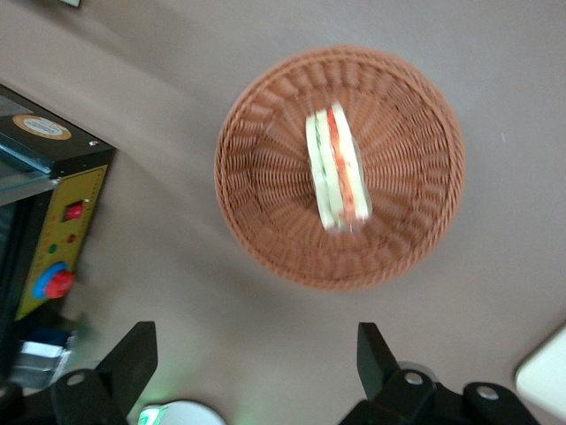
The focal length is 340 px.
With respect to the picture, does the reddish-brown wicker basket @ (405, 130) head down or up to reach the plastic-wrapped sandwich @ (342, 198)? down
which way do i move the gripper sideways to line up with the reddish-brown wicker basket @ (405, 130)? right
Without moving the gripper, would the plastic-wrapped sandwich @ (342, 198) need to be moved left to get in line with it? yes
